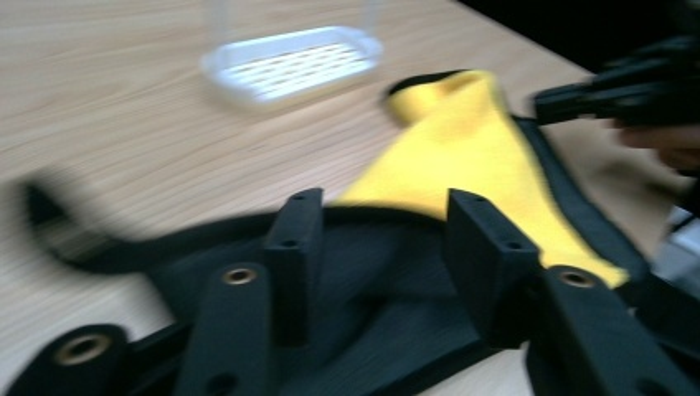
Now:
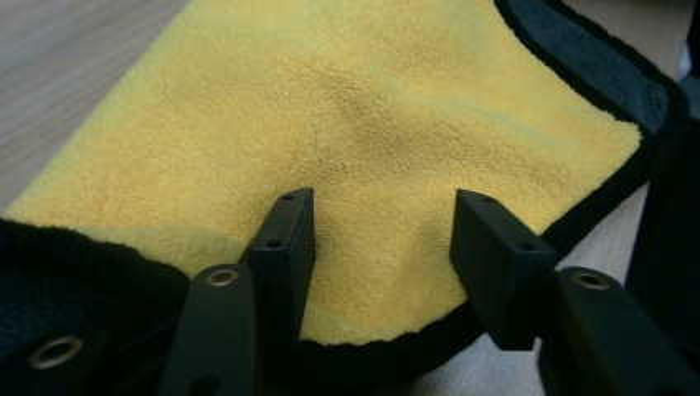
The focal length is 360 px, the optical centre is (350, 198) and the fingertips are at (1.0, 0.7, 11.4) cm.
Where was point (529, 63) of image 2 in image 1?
[557, 222]
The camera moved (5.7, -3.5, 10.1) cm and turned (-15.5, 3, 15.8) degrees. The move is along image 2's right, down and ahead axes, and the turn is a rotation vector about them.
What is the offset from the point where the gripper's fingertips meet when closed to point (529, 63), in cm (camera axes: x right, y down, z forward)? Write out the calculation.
Same point in image 1: (557, 222)
Lens distortion: small
With the camera's turn undone = (557, 222) rotated by (15.5, -3, -15.8) degrees = (526, 69)
Parallax in y = 69 − 63 = 6 px, too small to triangulate
Depth ≈ 16.6 cm
Right of the camera = (x − centre x) × depth ÷ focal length = (529 − 350) × 16.6 ÷ 360 = 8.3 cm
Down from the camera = (y − centre y) × depth ÷ focal length = (63 − 198) × 16.6 ÷ 360 = -6.2 cm
Offset = (right, down, depth) − fingertips = (8.3, -6.2, 16.6) − (1.0, 0.7, 11.4) = (7.3, -6.9, 5.2) cm
Between the fingers? no
